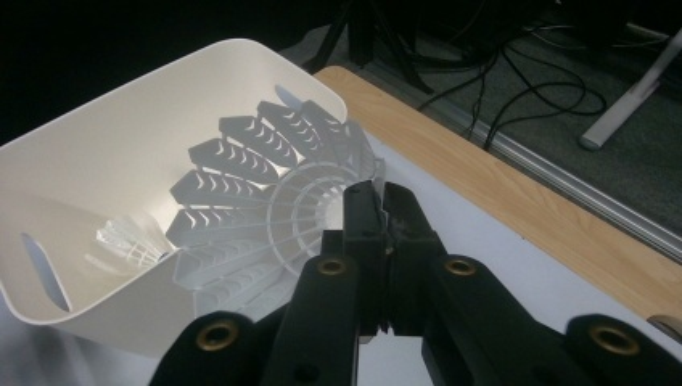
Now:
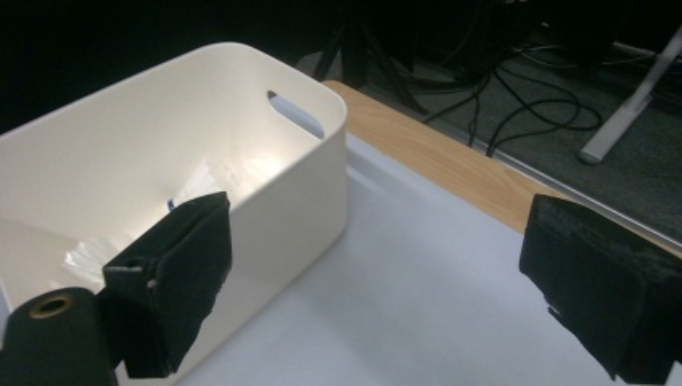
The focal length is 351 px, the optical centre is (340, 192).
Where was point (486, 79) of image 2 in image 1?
[494, 59]
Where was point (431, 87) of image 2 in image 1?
[438, 66]
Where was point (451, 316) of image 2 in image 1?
hidden
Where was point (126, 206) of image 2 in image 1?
[145, 187]
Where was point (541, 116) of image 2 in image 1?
[546, 99]
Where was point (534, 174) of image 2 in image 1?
[534, 158]
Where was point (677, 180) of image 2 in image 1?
[674, 169]
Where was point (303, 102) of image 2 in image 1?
[308, 99]
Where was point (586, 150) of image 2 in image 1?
[587, 136]
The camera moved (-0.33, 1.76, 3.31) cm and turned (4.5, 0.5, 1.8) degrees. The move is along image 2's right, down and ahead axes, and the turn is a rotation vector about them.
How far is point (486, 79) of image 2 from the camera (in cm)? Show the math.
In image 1: (494, 59)
Lens distortion: small
Corrected for the turn = (494, 59) rotated by (-4.5, -0.5, -1.8) degrees = (483, 86)
Shift in y = 86 - 79 = 7 px, too small to triangulate
Depth: about 157.8 cm
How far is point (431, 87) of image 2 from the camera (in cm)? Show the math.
In image 1: (438, 66)
Lens distortion: small
Corrected for the turn = (438, 66) rotated by (-4.5, -0.5, -1.8) degrees = (429, 94)
Shift in y = 94 - 87 = 7 px, too small to triangulate
Depth: about 154.4 cm
